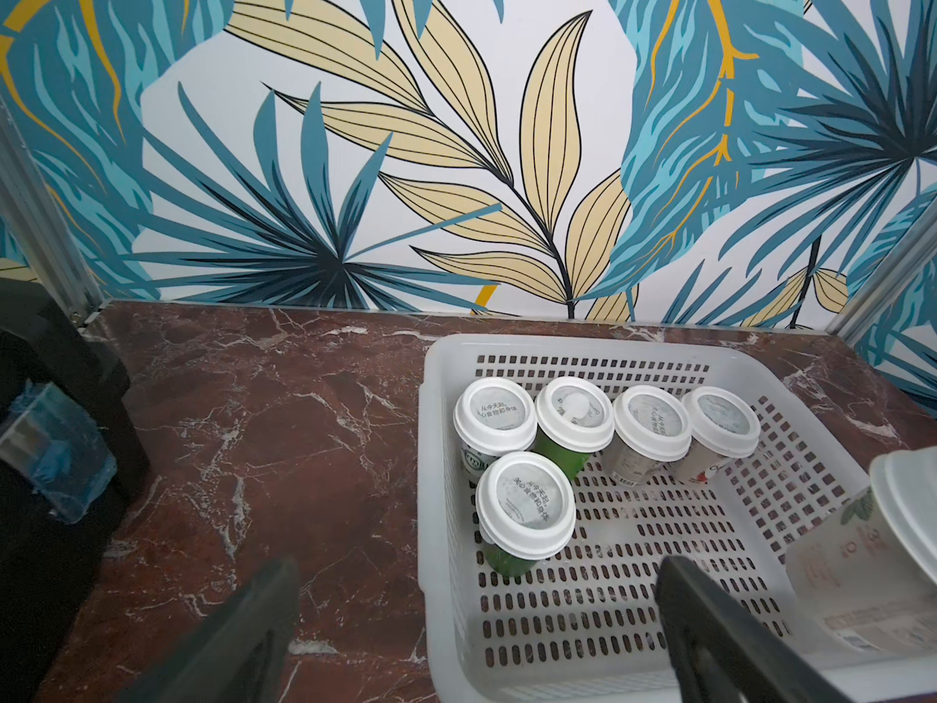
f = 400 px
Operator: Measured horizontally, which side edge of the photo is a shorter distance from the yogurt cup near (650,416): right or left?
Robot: Right
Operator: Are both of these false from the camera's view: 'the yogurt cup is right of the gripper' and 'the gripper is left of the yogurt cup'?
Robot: No
